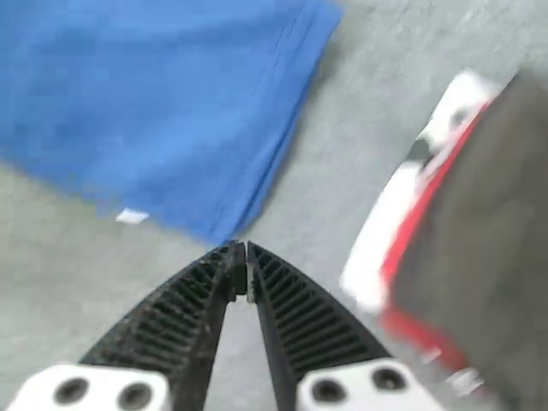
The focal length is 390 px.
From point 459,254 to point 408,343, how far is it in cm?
10.7

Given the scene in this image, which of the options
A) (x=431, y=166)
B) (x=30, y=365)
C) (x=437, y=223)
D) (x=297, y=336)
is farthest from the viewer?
(x=30, y=365)

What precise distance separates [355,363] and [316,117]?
0.169m

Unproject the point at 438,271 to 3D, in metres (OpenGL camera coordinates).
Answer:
(0.084, -0.035, -0.194)

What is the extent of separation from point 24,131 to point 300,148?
0.520 ft

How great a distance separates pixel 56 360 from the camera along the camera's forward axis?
26.6 centimetres

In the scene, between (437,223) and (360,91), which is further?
(360,91)

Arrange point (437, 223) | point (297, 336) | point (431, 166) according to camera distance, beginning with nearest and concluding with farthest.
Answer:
point (297, 336) < point (437, 223) < point (431, 166)

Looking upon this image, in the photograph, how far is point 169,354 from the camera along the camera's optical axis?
3.32 inches

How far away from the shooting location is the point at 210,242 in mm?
247

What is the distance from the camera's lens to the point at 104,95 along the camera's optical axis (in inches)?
8.62

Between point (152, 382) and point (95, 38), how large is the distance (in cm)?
19.6

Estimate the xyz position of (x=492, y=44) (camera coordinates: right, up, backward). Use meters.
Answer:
(0.128, 0.090, -0.223)

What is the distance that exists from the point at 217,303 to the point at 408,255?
125 mm

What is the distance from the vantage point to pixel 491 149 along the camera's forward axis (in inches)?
7.73

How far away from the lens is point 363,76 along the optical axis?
0.224 m

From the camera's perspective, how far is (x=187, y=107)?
0.224m

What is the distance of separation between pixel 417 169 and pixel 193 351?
17.7 cm

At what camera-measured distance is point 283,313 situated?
100mm

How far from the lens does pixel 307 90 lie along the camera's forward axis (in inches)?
8.78

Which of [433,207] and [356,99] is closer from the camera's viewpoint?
[433,207]

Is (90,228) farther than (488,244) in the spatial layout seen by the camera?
Yes

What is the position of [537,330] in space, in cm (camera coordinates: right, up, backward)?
(15.2, -7.3, -22.1)
